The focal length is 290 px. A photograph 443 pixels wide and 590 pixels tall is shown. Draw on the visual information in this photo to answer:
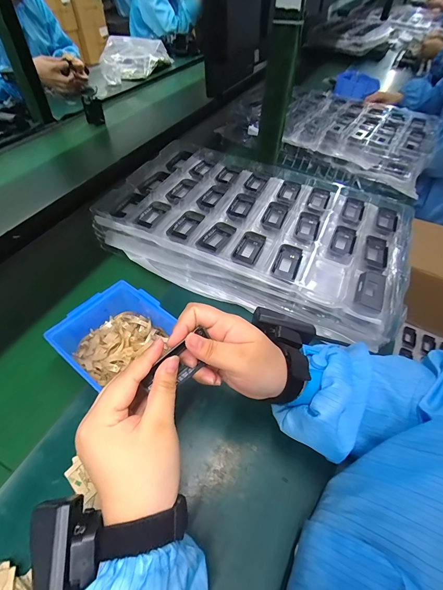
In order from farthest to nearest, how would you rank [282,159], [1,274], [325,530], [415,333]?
[415,333]
[282,159]
[1,274]
[325,530]

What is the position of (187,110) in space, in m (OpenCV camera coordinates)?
(-0.152, -0.825, 1.308)

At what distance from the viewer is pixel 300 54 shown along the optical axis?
1174 mm

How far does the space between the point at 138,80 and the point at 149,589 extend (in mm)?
1418

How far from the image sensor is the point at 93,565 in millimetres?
192

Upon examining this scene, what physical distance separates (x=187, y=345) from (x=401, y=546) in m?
0.211

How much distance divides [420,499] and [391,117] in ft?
2.853

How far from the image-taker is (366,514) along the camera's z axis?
0.238 m

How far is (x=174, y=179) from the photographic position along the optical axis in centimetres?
58.9

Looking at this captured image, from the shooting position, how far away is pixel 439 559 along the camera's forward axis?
18.8 cm

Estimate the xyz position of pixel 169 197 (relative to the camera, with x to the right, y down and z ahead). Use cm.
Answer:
(-9.6, -17.9, 54.2)

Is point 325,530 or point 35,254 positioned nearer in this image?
point 325,530

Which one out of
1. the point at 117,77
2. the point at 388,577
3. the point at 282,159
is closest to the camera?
the point at 388,577

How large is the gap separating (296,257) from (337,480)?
293 mm

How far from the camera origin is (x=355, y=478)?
0.912 ft

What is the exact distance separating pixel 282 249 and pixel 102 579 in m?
0.411

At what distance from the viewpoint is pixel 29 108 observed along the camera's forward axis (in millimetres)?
814

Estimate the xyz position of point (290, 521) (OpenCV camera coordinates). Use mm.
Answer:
(72, 236, 306)

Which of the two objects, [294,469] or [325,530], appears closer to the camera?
[325,530]

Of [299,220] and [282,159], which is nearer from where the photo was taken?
[299,220]

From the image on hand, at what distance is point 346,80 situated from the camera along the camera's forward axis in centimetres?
102.1

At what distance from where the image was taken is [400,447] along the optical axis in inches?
10.97

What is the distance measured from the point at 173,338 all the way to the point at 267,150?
59.5cm
